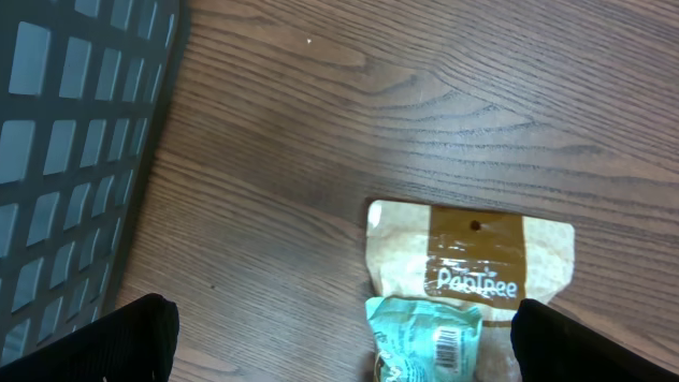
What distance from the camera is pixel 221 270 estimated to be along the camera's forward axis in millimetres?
292

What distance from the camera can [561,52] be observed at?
0.810 ft

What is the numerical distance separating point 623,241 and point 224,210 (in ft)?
1.032

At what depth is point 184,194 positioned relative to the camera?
0.283 meters

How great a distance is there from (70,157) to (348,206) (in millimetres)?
177

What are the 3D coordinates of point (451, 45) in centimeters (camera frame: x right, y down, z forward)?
(8.1, -10.5, 25.1)

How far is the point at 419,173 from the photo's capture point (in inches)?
10.54

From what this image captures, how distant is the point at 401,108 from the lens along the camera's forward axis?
0.261 meters

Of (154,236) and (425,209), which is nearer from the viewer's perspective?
(425,209)

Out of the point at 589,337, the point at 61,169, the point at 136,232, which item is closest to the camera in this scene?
the point at 589,337

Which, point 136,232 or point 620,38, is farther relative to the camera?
point 136,232

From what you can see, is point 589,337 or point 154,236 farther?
point 154,236

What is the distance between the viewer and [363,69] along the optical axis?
25.8 cm

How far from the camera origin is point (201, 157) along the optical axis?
27.7cm

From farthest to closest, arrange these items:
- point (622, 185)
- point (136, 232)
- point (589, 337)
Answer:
1. point (136, 232)
2. point (622, 185)
3. point (589, 337)

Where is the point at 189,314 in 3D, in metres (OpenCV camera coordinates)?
(-0.130, 0.108, 0.301)

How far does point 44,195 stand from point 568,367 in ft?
0.692

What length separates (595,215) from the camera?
0.867 ft

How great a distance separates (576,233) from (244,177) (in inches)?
10.35

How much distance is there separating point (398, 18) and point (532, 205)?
173 millimetres

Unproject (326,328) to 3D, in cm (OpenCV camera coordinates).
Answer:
(-1.1, 11.7, 29.5)

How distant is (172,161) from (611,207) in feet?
1.127

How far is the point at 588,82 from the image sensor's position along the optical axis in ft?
0.816
